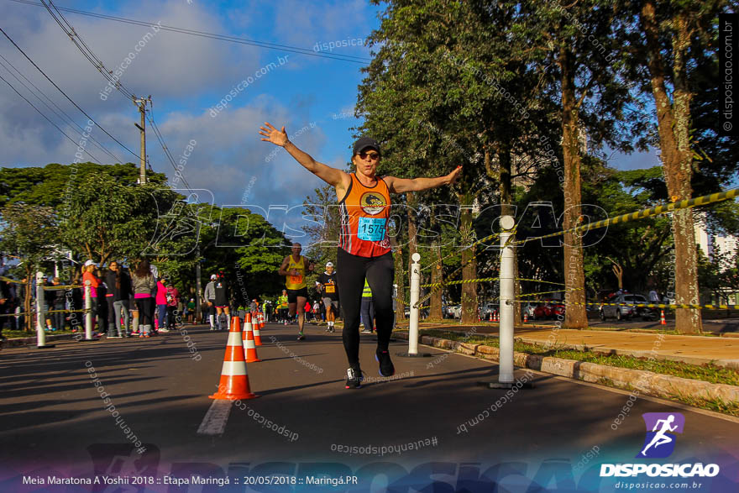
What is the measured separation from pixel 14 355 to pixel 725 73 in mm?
14895

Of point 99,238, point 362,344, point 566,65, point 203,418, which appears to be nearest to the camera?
point 203,418

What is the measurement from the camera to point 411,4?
19.4 m

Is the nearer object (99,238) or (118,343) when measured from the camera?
(118,343)

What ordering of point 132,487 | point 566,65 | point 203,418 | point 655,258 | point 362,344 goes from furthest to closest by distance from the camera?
1. point 655,258
2. point 566,65
3. point 362,344
4. point 203,418
5. point 132,487

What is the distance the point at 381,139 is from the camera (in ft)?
93.8

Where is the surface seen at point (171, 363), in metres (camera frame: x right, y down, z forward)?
(-2.65, 1.57, 9.02)

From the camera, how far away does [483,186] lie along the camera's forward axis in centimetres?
2628

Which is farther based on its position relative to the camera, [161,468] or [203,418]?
[203,418]

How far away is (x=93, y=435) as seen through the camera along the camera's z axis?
4207mm

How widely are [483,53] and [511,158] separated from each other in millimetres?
6921

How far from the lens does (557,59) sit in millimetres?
18359

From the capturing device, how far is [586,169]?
24219 millimetres

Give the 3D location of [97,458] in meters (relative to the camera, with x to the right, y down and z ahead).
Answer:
(-1.46, 1.14, 3.61)

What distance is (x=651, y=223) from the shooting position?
4088 centimetres

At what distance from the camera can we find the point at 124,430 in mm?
4332

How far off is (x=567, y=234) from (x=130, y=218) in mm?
20742

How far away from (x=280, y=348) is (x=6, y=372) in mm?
4634

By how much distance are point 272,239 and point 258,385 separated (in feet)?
223

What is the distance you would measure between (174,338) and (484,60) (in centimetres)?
1039

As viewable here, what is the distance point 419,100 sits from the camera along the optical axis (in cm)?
1964

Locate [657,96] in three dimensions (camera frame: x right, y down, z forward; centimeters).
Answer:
(670, -350, 1565)

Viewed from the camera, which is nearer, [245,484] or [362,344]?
[245,484]
